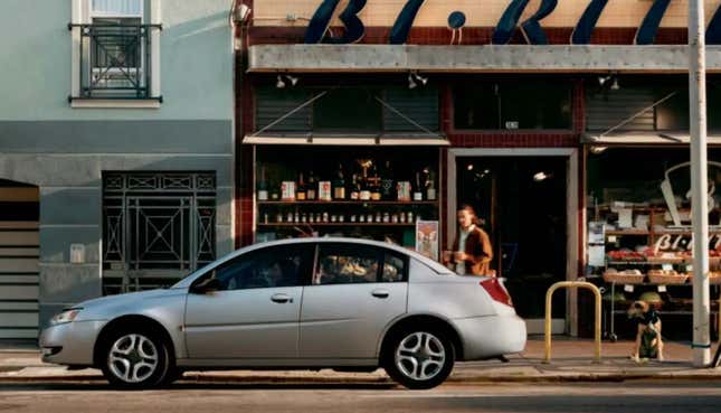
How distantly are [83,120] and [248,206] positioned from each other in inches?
105

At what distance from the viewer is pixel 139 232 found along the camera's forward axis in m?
16.9

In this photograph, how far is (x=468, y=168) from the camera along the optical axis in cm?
1725

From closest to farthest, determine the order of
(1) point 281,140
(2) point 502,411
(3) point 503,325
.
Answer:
1. (2) point 502,411
2. (3) point 503,325
3. (1) point 281,140

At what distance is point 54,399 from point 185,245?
19.8 ft

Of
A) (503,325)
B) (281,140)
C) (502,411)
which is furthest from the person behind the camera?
(281,140)

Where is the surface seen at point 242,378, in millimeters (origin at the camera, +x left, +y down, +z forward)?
(1351, 1963, 13336)

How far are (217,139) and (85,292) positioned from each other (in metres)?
2.88

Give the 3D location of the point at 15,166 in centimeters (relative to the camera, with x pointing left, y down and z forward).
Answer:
(495, -58, 1675)

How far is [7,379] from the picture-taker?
1345 centimetres

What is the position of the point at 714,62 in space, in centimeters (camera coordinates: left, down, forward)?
(-494, -201, 1630)

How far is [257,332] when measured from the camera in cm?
1171

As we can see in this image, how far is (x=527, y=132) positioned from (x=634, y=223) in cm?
212

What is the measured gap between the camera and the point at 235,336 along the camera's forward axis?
11.7 metres

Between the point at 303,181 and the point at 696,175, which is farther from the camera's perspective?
the point at 303,181

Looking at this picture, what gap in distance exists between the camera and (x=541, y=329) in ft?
57.3

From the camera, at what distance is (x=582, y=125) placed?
17.0 meters

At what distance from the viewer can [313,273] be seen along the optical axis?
11.9m

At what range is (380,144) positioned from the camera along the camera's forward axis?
54.4ft

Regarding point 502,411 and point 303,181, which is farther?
point 303,181

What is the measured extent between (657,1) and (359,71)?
437cm

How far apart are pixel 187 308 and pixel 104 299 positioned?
94 centimetres

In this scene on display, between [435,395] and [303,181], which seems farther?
[303,181]
